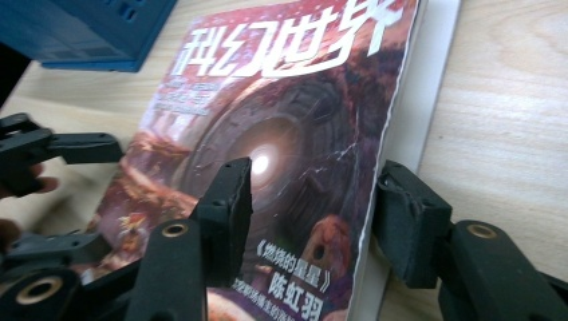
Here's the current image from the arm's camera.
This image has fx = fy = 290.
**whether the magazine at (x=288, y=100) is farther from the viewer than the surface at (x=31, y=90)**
no

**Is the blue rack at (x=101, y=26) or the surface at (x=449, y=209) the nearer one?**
surface at (x=449, y=209)

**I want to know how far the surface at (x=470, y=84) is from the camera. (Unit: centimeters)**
11.4

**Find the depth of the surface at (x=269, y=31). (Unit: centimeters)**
17.6

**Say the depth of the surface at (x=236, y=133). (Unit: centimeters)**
15.5

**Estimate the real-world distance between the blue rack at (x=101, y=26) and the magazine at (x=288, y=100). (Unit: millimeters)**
182

